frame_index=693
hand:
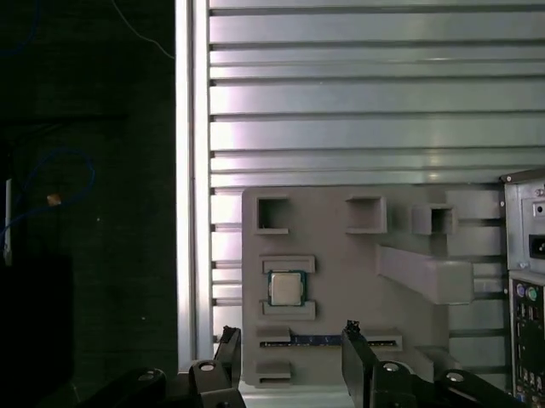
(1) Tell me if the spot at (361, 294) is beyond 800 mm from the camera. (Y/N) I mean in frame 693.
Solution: N.
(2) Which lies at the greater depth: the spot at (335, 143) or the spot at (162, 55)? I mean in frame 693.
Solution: The spot at (162, 55).
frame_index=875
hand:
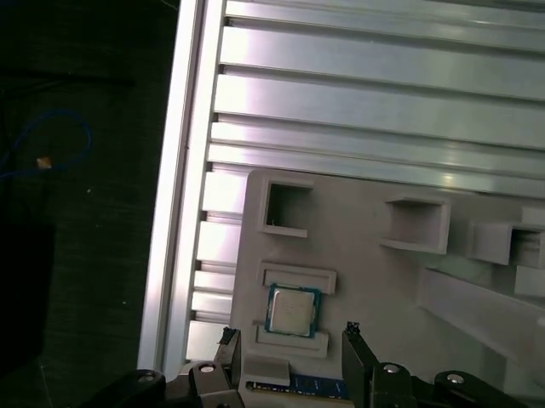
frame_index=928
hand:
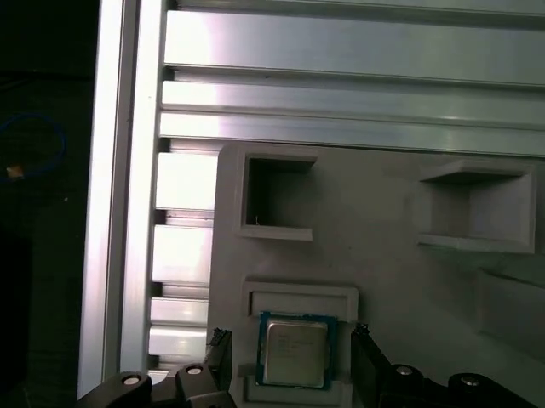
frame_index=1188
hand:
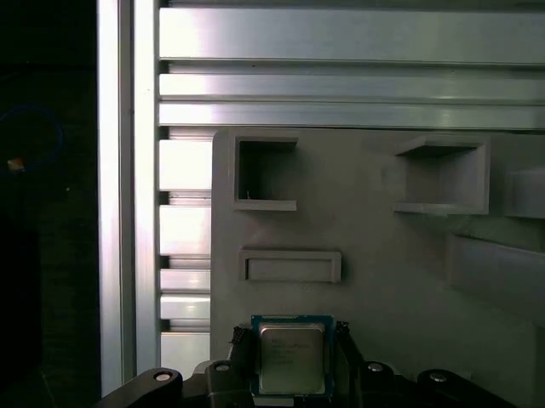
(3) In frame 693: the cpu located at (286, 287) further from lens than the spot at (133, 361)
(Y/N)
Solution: N.
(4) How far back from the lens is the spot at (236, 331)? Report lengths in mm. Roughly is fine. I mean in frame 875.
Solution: 142 mm.
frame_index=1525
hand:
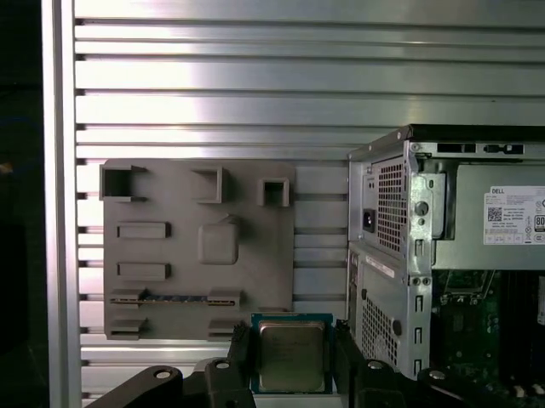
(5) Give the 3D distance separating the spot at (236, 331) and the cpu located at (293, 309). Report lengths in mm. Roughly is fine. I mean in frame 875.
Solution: 112 mm.
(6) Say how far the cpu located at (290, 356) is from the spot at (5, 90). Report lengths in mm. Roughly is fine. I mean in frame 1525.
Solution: 1506 mm.
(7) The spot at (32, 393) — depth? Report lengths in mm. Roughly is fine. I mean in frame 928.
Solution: 1009 mm.
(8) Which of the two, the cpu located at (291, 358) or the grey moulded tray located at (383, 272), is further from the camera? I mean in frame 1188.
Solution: The grey moulded tray.
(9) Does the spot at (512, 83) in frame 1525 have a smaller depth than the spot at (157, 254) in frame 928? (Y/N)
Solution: N.
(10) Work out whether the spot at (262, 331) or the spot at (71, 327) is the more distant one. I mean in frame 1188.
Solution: The spot at (71, 327).
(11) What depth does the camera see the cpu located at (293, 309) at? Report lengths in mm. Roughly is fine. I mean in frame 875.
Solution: 247 mm.
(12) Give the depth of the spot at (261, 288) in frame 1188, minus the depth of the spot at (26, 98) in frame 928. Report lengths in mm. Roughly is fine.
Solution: -827 mm.
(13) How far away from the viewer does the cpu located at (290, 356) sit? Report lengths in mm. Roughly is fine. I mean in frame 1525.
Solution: 148 mm.
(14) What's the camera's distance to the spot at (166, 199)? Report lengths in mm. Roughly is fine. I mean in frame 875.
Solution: 269 mm.
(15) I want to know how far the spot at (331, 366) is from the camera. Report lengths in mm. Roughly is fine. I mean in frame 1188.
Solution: 144 mm.
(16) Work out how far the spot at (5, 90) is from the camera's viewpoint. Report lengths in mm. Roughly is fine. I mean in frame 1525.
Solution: 1194 mm.
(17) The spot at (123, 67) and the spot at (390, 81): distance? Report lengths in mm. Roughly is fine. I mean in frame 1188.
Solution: 163 mm.
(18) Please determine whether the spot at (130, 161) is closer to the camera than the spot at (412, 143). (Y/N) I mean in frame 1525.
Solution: N.
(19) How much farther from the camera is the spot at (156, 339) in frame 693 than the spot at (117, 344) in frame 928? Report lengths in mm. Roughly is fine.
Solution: 1005 mm.
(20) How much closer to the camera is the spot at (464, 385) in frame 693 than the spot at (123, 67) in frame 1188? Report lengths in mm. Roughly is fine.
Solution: 106 mm.
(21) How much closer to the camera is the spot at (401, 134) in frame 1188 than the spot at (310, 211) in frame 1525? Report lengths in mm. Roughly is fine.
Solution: 196 mm.
